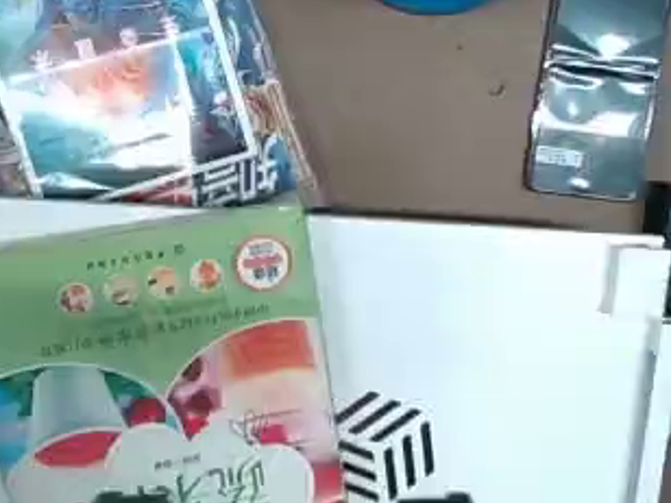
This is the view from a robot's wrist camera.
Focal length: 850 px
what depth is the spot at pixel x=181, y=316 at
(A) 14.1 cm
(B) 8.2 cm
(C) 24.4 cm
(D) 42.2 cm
(D) 42.2 cm
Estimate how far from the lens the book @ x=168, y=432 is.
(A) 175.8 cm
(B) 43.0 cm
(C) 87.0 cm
(B) 43.0 cm
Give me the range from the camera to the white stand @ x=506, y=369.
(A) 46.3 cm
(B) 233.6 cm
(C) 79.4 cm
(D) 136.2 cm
(A) 46.3 cm
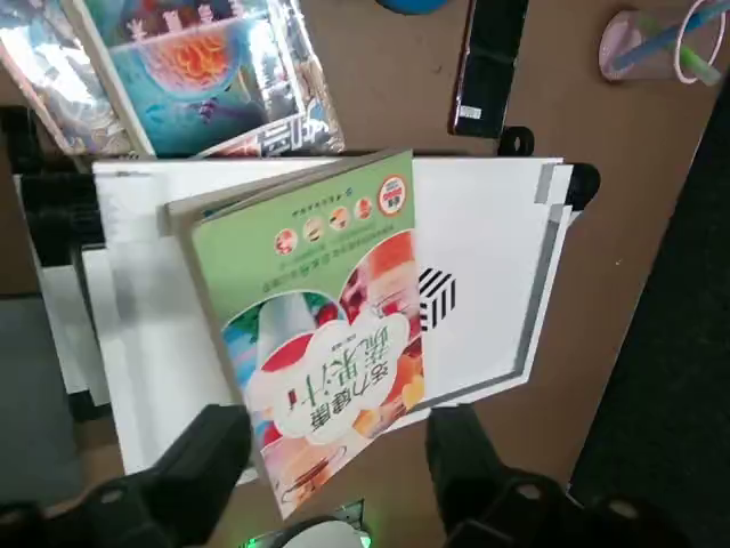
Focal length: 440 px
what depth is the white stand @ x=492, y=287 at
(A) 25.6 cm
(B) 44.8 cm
(B) 44.8 cm
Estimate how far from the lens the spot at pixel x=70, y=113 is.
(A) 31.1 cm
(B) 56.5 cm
(A) 31.1 cm
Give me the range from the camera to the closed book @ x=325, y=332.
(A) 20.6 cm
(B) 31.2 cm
(B) 31.2 cm
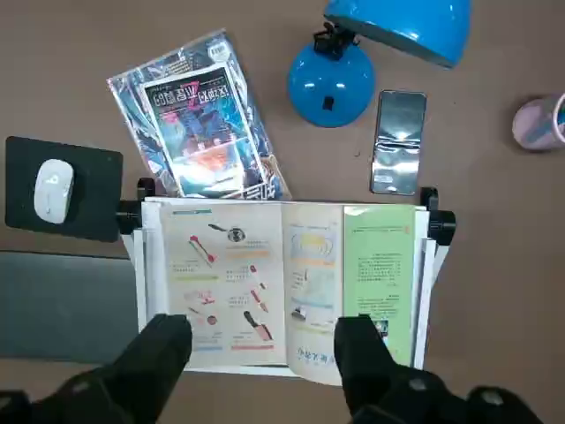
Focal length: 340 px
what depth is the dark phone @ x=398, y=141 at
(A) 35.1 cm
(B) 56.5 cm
(B) 56.5 cm
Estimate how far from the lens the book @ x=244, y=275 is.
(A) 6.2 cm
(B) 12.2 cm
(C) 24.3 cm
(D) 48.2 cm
(D) 48.2 cm
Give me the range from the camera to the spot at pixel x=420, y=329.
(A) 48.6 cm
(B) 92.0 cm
(A) 48.6 cm
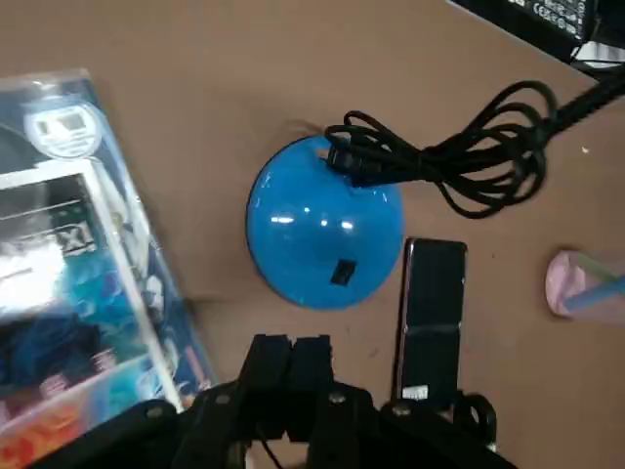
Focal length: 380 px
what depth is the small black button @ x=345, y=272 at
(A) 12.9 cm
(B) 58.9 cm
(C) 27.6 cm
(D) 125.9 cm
(C) 27.6 cm
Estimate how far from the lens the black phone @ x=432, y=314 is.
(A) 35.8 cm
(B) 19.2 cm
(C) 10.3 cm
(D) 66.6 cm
(A) 35.8 cm
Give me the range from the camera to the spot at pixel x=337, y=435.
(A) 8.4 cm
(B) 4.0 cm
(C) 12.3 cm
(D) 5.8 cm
(A) 8.4 cm
